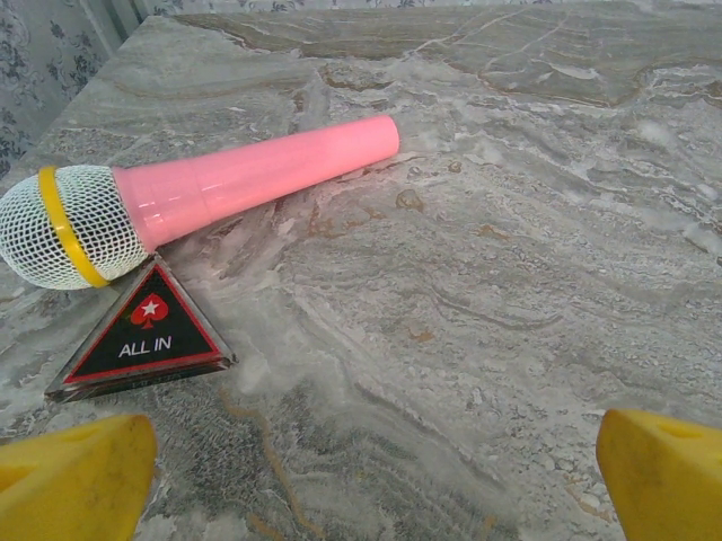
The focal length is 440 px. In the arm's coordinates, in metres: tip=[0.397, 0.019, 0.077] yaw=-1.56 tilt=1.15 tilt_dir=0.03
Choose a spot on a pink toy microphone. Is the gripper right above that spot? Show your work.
Pink toy microphone: pixel (227, 186)
Where the gripper would land: (382, 503)
Gap right in the picture ≈ -0.066 m
Gap up in the picture ≈ 0.120 m
Picture right, in the arm's axes = (cos(yaw), sin(yaw)) = (cos(-1.56), sin(-1.56)) = (0.011, -1.000)
Picture up, in the arm's axes = (-sin(yaw), cos(yaw)) = (1.000, 0.011)
Move = gap right · picture right + gap up · picture up = -0.066 · (0.011, -1.000) + 0.120 · (1.000, 0.011) = (0.119, 0.067) m
Goal = tip + move = (0.397, 0.019) + (0.119, 0.067) = (0.516, 0.086) m
Length of the move = √(0.119² + 0.067²) = 0.137 m
Lined up (within 0.02 m)? 0.137 ≥ 0.02, so no
